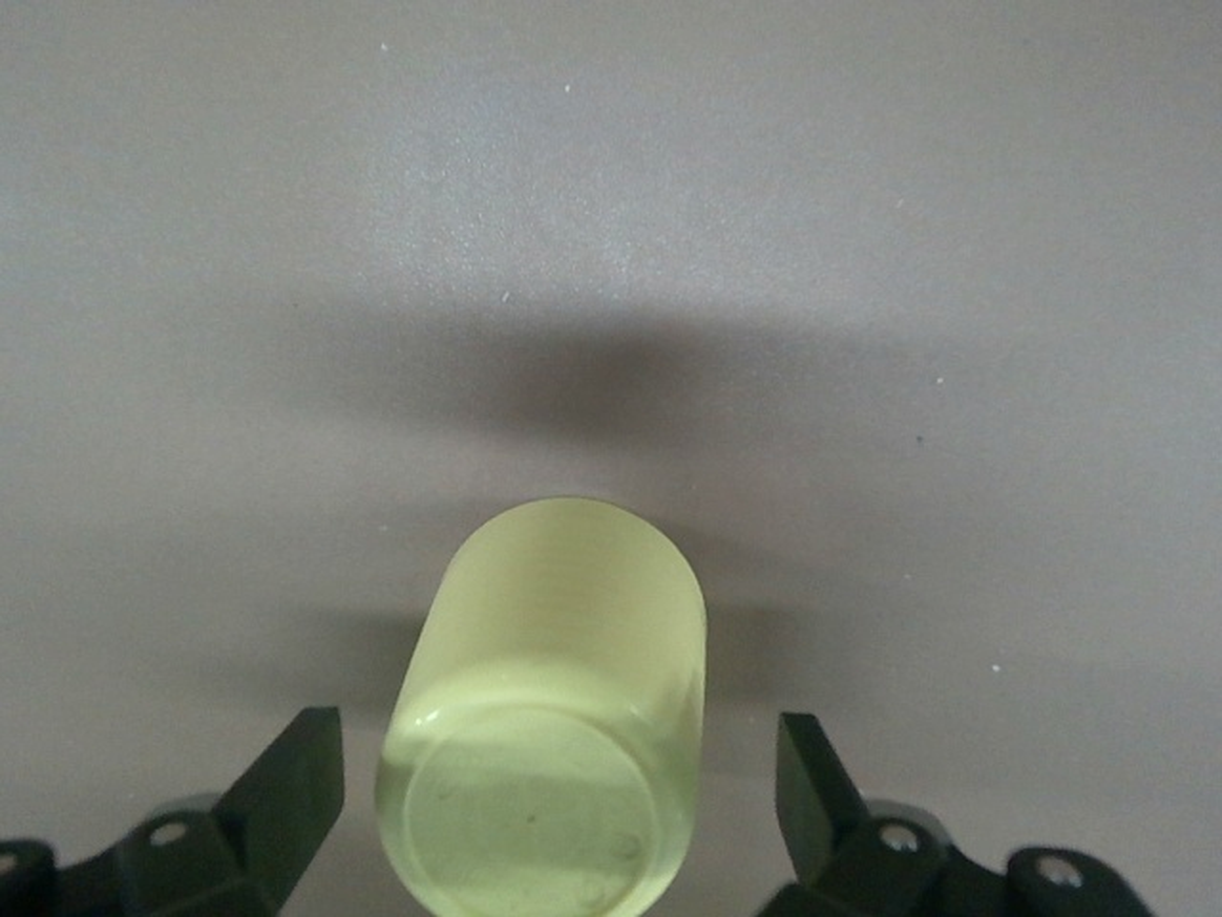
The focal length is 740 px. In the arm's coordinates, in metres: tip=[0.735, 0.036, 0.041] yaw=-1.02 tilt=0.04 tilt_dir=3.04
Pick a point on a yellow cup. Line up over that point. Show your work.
Yellow cup: pixel (541, 753)
Going straight down, the gripper lands at: (567, 730)
Error right in the image ≈ -0.001 m
Error up in the image ≈ 0.017 m (as if seen from straight overhead; perspective puts the point's pixel below the landing spot)
Image right, in the arm's axes = (cos(yaw), sin(yaw)) = (cos(-1.02), sin(-1.02)) = (0.523, -0.852)
Image up, in the arm's axes = (-sin(yaw), cos(yaw)) = (0.852, 0.523)
Move = error right × image right + error up × image up = -0.001 × (0.523, -0.852) + 0.017 × (0.852, 0.523) = (0.014, 0.010) m
Goal = tip + move = (0.735, 0.036) + (0.014, 0.010) = (0.749, 0.046) m
Length of the move = √(0.014² + 0.010²) = 0.017 m
Lined up before the move (within 0.02 m)? 0.017 < 0.02, so yes
